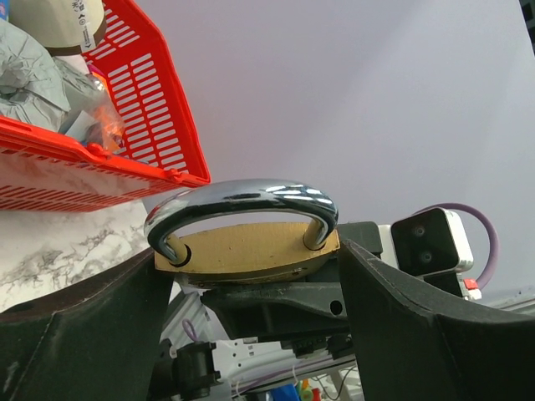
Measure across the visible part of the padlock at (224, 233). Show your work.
True size: about 5.4 cm
Opposite edges: (148, 240), (336, 224)
Size in pixels = sqrt((336 - 148)^2 + (240 - 224)^2) = 189 px
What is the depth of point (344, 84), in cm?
75.7
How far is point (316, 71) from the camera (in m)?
0.759
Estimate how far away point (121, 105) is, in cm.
61.7
